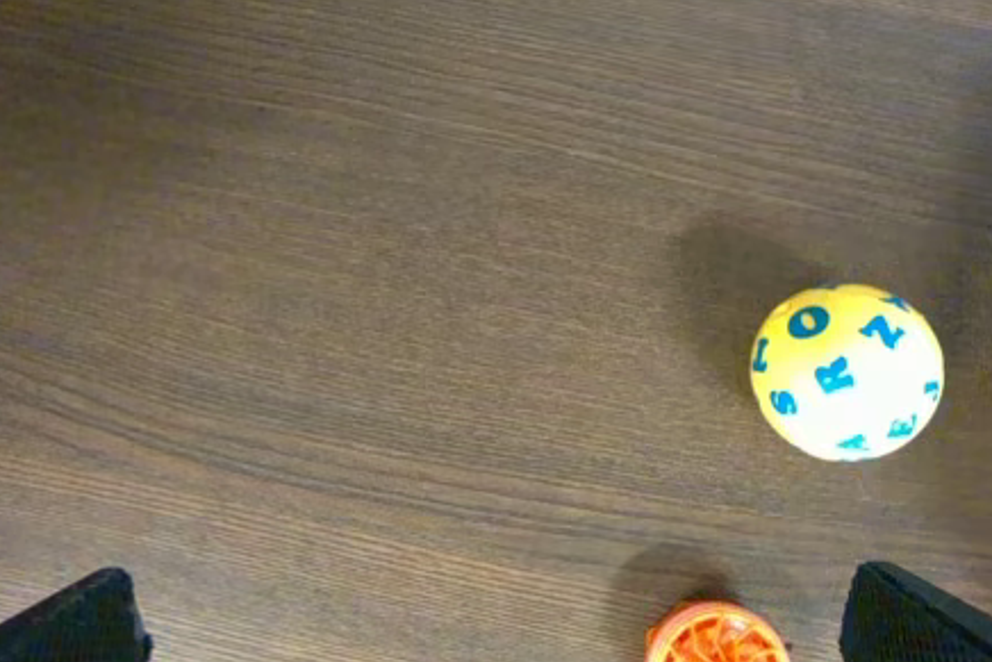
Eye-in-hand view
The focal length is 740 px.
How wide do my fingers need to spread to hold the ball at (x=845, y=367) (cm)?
Around 6.3cm.
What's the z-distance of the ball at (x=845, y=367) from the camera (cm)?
Around 24.9cm.
